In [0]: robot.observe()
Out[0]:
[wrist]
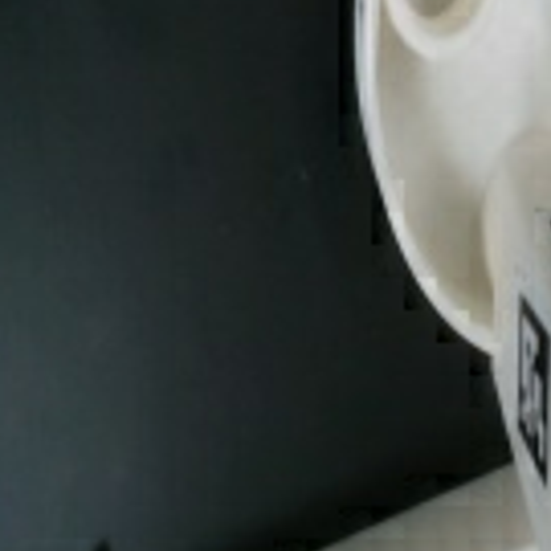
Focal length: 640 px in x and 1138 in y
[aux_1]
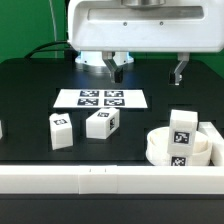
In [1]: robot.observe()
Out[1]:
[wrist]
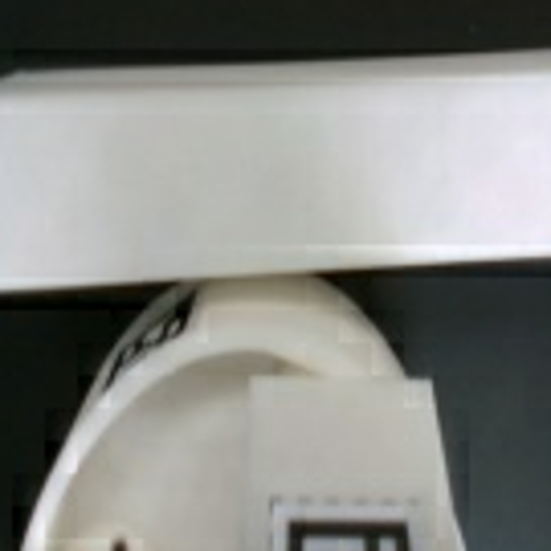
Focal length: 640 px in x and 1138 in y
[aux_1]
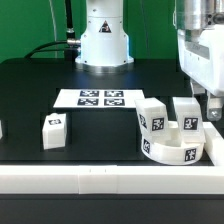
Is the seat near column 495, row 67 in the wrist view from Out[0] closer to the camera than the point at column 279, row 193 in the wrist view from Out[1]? No
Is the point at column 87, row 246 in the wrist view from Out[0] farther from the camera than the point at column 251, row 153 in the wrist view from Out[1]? Yes
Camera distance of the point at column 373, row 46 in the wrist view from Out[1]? 14.6 centimetres
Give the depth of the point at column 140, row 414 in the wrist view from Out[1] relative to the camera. 14.8 centimetres
